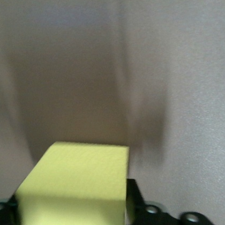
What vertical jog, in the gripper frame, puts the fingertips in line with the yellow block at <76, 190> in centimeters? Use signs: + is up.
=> 2.3
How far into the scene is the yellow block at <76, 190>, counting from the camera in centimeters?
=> 11.9
